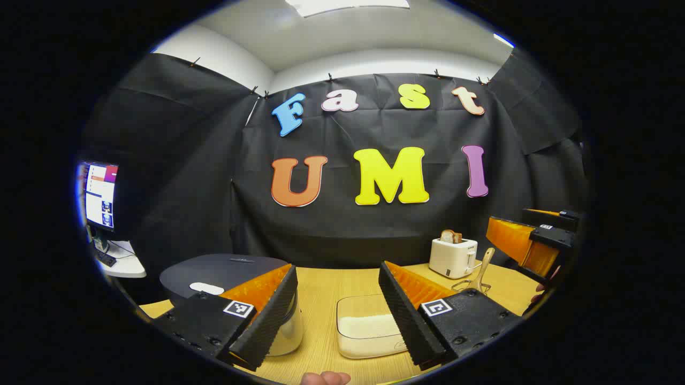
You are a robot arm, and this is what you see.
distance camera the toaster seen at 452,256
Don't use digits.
forty-six centimetres
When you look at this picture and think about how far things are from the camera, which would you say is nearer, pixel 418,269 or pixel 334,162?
pixel 418,269
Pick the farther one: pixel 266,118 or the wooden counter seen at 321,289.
pixel 266,118
